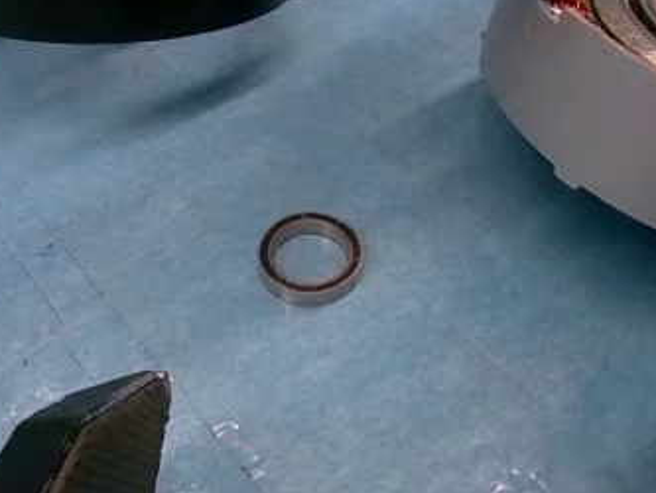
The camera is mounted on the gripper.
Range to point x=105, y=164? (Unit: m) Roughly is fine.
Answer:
0.17m.
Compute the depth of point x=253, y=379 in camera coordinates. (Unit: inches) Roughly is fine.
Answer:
5in.
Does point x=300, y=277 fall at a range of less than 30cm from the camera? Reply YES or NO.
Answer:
YES.
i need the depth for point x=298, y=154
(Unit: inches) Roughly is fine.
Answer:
7in.
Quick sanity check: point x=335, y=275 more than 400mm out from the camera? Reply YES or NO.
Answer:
NO.
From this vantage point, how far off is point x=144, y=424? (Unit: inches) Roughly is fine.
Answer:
4in.
